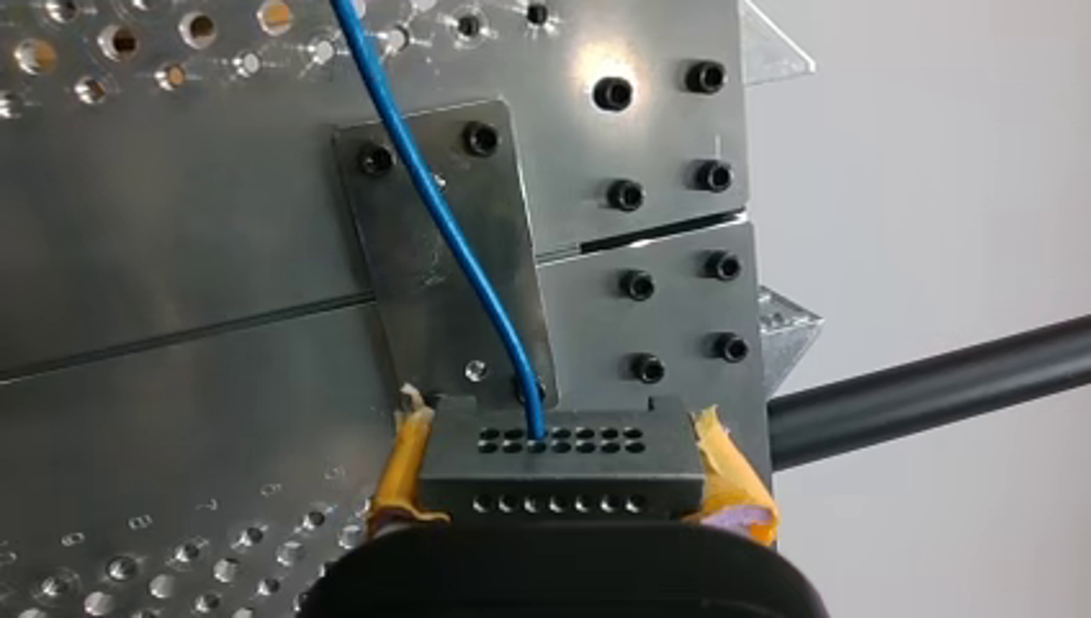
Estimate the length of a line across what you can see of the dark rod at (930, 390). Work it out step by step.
Actual span ≈ 2.8 cm
Edge pixels: (923, 360), (940, 425)
Span in pixels = √((940 − 923)² + (425 − 360)²) = 67 px
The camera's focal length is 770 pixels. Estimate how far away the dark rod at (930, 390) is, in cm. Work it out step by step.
Distance from the camera = focal length × actual span ÷ span in pixels = 770 × 2.8 ÷ 67 = 32.2 cm
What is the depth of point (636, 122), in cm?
23.6
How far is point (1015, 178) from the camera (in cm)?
32.1
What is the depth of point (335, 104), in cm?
21.6
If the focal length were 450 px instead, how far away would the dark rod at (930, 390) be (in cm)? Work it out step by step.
Distance from the camera = focal length × actual span ÷ span in pixels = 450 × 2.8 ÷ 67 = 18.8 cm
